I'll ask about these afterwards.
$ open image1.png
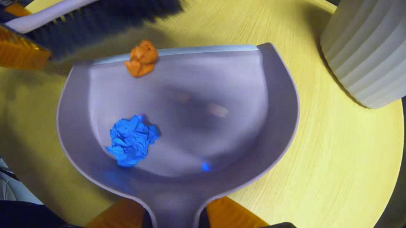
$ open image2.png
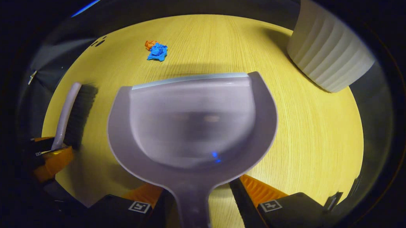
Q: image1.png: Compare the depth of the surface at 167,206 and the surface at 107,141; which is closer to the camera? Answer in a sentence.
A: The surface at 167,206 sits closer.
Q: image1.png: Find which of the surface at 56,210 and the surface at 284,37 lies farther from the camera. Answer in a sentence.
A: The more distant is the surface at 284,37.
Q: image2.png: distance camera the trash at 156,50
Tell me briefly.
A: About 20.0 cm.
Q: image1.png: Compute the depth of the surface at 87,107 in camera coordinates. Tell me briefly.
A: Looks like 16.3 cm.
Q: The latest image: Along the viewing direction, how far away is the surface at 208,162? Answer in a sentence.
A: The camera is 13.5 cm from the surface at 208,162.
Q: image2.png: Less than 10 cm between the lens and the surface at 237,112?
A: no
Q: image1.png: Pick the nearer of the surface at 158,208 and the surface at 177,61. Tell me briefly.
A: Should be the surface at 158,208.
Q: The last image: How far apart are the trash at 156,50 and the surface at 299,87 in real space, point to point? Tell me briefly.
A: About 27.7 cm.
